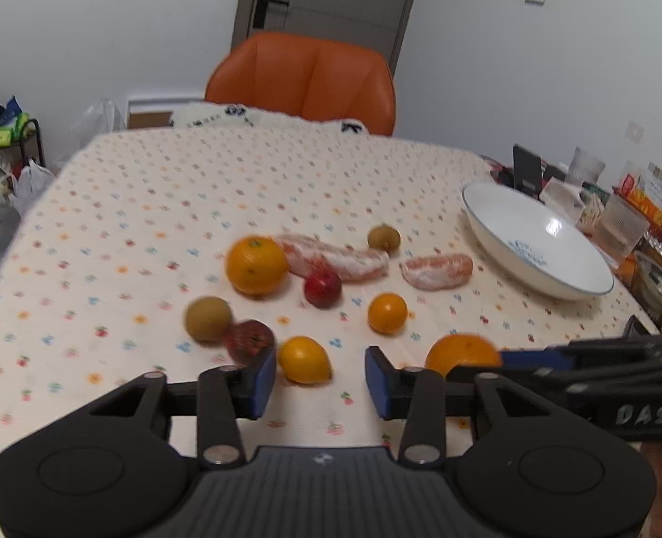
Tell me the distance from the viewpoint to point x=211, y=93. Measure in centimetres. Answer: 72.5 centimetres or so.
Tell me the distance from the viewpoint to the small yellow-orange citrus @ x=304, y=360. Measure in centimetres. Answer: 16.7 centimetres or so.
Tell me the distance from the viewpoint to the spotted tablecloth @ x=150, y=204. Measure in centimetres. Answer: 27.5 centimetres or so.
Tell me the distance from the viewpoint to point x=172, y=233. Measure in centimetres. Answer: 25.0 centimetres or so.
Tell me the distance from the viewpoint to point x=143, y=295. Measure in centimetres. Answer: 19.5 centimetres or so.
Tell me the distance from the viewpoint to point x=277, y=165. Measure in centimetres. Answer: 38.7 centimetres or so.
